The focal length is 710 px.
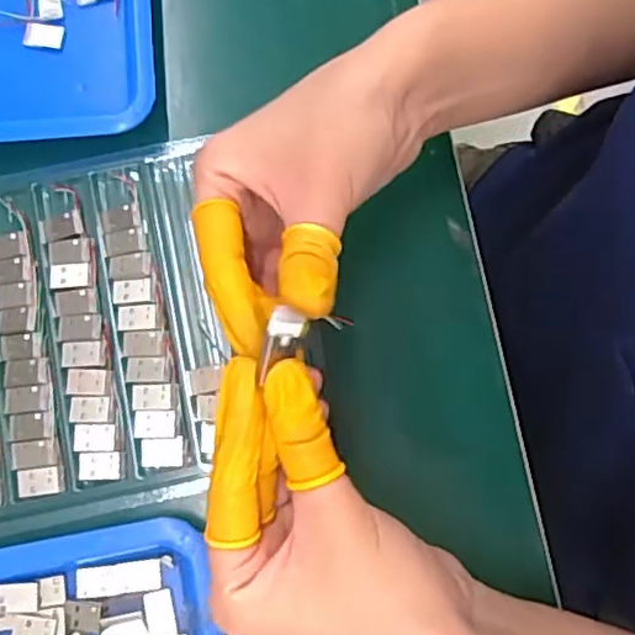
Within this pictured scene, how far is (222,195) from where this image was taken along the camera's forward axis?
263 millimetres

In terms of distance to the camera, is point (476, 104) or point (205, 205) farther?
point (476, 104)

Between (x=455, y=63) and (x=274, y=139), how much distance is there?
78 mm

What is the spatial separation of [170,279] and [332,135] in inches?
4.60

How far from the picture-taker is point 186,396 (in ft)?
1.059

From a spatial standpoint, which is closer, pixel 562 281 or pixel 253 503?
pixel 253 503

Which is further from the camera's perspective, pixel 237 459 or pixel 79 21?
pixel 79 21

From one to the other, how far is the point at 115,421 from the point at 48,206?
0.110m

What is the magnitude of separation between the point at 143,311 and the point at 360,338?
10.4cm

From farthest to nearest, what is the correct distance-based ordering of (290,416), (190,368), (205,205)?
(190,368) > (205,205) > (290,416)

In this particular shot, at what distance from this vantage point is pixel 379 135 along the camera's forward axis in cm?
25.8

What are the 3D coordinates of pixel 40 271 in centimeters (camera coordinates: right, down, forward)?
(-13.3, -2.2, 32.7)

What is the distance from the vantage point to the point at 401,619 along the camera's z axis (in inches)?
9.08

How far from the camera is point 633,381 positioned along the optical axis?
0.833 feet

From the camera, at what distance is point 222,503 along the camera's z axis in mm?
236

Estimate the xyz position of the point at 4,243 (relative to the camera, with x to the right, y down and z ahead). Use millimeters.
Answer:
(-151, -36, 328)

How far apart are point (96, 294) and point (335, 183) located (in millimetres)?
136

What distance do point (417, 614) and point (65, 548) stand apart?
0.147 meters

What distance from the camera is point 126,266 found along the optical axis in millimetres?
329

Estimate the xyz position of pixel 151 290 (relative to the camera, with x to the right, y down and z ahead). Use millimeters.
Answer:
(-79, -13, 329)

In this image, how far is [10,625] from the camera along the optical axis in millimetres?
297

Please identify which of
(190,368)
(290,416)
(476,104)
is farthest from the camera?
(190,368)

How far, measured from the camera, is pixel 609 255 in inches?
10.44
